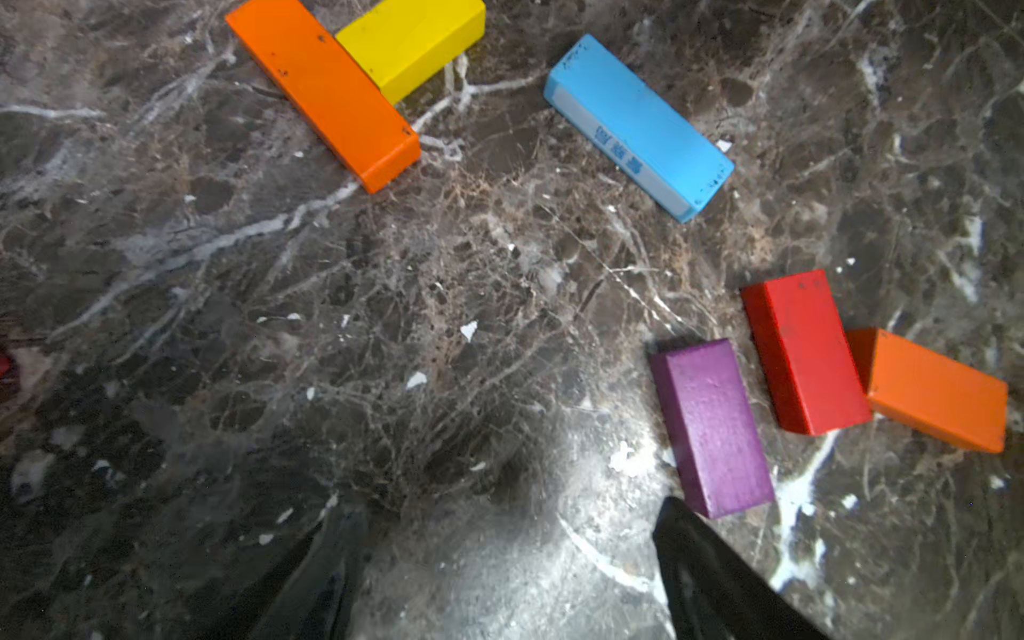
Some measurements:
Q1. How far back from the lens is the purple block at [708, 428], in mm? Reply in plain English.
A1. The distance between the lens and the purple block at [708, 428] is 139 mm.

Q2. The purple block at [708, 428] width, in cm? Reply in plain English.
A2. The purple block at [708, 428] measures 3.3 cm across.

